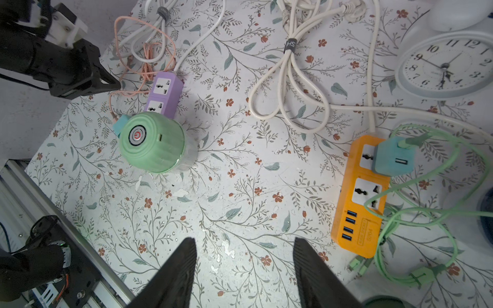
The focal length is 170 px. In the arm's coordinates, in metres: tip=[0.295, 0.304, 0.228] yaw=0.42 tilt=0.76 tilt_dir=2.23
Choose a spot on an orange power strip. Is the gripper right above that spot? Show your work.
Orange power strip: at (355, 232)
Where the gripper would land: (272, 218)
Error right in the picture ~ 0.115 m
Error up in the picture ~ -0.013 m
Picture right, in the arm's axes = (cos(yaw), sin(yaw)) = (cos(0.42), sin(0.42)) = (0.913, 0.408)
Picture up, in the arm's axes = (-sin(yaw), cos(yaw)) = (-0.408, 0.913)
Move = error right * picture right + error up * picture up = 0.115 * (0.913, 0.408) + (-0.013) * (-0.408, 0.913) = (0.110, 0.035) m
Target = tip + move = (0.295, 0.304) + (0.110, 0.035) = (0.405, 0.339) m
Distance to move = sqrt(0.110**2 + 0.035**2) = 0.115 m
Lined up (within 0.02 m)? 0.115 >= 0.02, so no
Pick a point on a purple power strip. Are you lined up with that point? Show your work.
Purple power strip: at (165, 93)
Where the gripper would land: (272, 218)
Error right in the picture ~ -0.211 m
Error up in the picture ~ 0.227 m
Picture right, in the arm's axes = (cos(yaw), sin(yaw)) = (cos(0.42), sin(0.42)) = (0.913, 0.408)
Picture up, in the arm's axes = (-sin(yaw), cos(yaw)) = (-0.408, 0.913)
Move = error right * picture right + error up * picture up = -0.211 * (0.913, 0.408) + 0.227 * (-0.408, 0.913) = (-0.285, 0.121) m
Target = tip + move = (0.295, 0.304) + (-0.285, 0.121) = (0.010, 0.425) m
Distance to move = sqrt((-0.285)**2 + 0.121**2) = 0.310 m
Lined up (within 0.02 m)? 0.310 >= 0.02, so no
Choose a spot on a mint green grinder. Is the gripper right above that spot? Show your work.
Mint green grinder: at (158, 148)
Where the gripper would land: (272, 218)
Error right in the picture ~ -0.149 m
Error up in the picture ~ 0.092 m
Picture right, in the arm's axes = (cos(yaw), sin(yaw)) = (cos(0.42), sin(0.42)) = (0.913, 0.408)
Picture up, in the arm's axes = (-sin(yaw), cos(yaw)) = (-0.408, 0.913)
Move = error right * picture right + error up * picture up = -0.149 * (0.913, 0.408) + 0.092 * (-0.408, 0.913) = (-0.174, 0.023) m
Target = tip + move = (0.295, 0.304) + (-0.174, 0.023) = (0.121, 0.327) m
Distance to move = sqrt((-0.174)**2 + 0.023**2) = 0.176 m
Lined up (within 0.02 m)? 0.176 >= 0.02, so no
